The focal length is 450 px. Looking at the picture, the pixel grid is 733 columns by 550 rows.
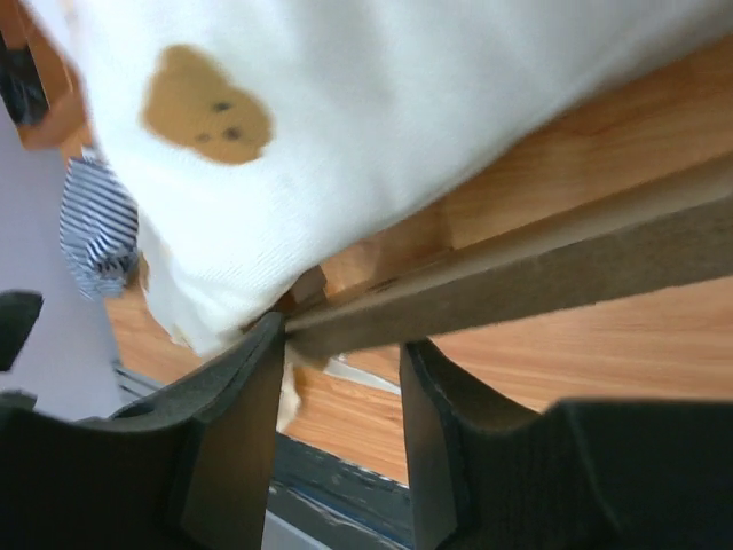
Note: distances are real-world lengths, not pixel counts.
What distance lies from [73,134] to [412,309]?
677 mm

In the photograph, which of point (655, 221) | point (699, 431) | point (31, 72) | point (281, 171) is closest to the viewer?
point (699, 431)

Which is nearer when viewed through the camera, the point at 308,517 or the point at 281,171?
the point at 281,171

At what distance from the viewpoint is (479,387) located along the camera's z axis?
8.9 cm

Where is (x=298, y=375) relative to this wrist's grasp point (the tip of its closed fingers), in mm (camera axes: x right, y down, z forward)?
(-53, 75, 259)

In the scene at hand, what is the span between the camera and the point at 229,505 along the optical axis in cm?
8.1

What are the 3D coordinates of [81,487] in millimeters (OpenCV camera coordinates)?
(-28, 21, 44)

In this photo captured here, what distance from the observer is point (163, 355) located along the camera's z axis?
59.7 centimetres

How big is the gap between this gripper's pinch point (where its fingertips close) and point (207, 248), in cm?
5.4

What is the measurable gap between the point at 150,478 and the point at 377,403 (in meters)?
0.310

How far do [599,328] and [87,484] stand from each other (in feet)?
0.778

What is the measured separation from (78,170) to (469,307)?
584 millimetres

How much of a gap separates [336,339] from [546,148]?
16.0 centimetres

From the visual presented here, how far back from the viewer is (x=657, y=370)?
21.5 centimetres

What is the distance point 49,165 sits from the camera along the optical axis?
69.0 cm

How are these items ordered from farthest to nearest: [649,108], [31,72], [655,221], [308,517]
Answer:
1. [31,72]
2. [308,517]
3. [649,108]
4. [655,221]

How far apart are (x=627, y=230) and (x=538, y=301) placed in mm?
21

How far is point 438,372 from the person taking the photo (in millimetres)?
97

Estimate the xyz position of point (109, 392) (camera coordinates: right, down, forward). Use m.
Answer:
(-0.448, 0.213, 0.779)

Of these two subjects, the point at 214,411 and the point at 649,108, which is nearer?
the point at 214,411

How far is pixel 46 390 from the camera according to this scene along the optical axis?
71.2 centimetres

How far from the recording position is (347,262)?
333 mm

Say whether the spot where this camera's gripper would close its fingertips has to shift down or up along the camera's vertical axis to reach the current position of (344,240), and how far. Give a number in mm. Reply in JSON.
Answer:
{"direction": "up", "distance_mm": 30}

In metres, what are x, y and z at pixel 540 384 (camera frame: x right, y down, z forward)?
(0.102, 0.065, 0.257)

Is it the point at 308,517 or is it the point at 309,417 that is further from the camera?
the point at 308,517

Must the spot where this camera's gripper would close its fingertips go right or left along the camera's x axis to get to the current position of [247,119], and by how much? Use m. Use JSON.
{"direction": "left", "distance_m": 0.028}

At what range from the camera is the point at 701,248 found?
2.72 inches
